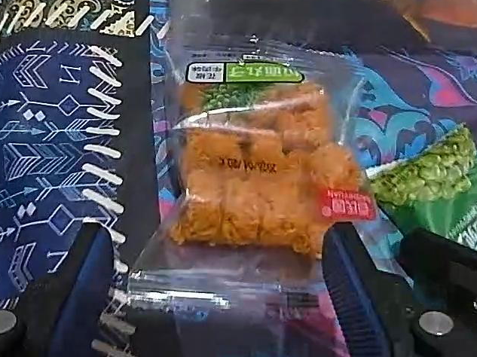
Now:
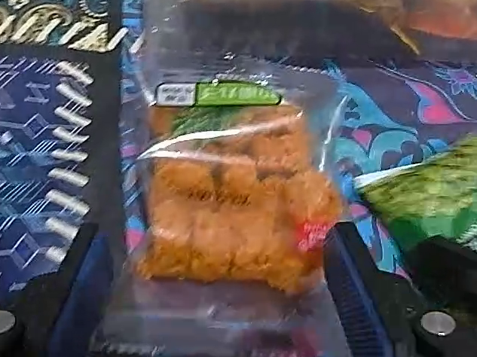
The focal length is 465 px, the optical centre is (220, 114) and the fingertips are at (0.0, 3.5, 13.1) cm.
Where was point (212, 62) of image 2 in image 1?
[238, 45]
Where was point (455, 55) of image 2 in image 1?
[464, 43]
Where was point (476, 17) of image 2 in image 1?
out of view
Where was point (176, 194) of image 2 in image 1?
[207, 164]
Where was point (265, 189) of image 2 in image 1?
[289, 161]
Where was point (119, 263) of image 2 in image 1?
[149, 235]
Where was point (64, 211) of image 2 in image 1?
[99, 182]
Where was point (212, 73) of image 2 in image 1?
[239, 54]
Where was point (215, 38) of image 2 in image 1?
[239, 25]
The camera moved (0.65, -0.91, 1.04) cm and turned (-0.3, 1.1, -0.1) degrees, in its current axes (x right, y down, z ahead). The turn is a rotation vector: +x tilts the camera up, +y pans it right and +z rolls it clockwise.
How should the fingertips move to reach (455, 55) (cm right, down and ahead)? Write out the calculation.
In image 1: (464, 43)
Lens distortion: too large to triangulate
Estimated depth ≈ 21.6 cm
Right of the camera ≈ 12.1 cm
Down from the camera ≈ -3.0 cm
Offset = (right, down, depth) - fingertips = (12.1, -3.0, 21.6) - (0.0, 3.5, 13.1) = (12.1, -6.5, 8.5) cm
Between the fingers? no
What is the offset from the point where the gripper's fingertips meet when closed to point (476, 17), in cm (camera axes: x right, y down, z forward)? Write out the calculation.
In image 1: out of view, so can't triangulate
Estimated depth ≈ 18.8 cm
Right of the camera ≈ 11.9 cm
Down from the camera ≈ -4.5 cm
Offset = (right, down, depth) - fingertips = (11.9, -4.5, 18.8) - (0.0, 3.5, 13.1) = (11.9, -8.0, 5.7) cm
Between the fingers? no
